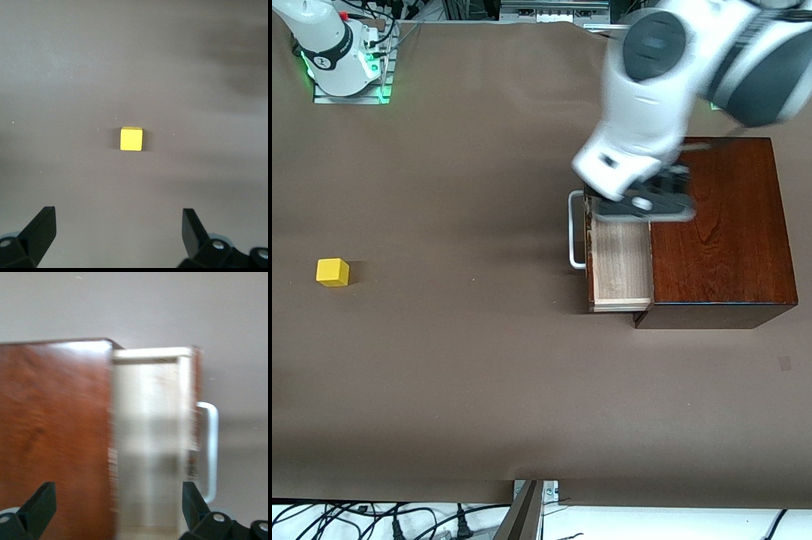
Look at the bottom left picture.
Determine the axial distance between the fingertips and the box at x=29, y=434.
0.131 m.
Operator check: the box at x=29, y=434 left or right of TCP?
Left.
